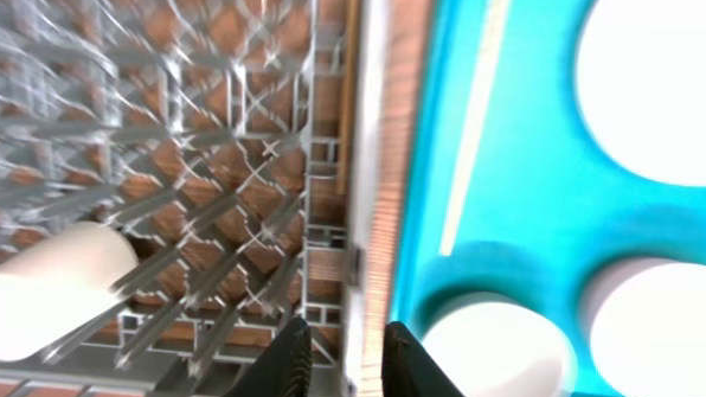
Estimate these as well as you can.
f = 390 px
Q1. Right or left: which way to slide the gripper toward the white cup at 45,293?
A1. left

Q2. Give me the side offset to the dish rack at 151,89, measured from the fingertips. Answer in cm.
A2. left 15.8

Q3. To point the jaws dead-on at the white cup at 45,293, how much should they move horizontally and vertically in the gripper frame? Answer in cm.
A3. left 19.8 / down 9.2

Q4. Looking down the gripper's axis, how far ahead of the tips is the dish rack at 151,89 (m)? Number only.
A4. 0.244

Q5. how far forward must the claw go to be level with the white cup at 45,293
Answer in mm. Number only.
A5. 126

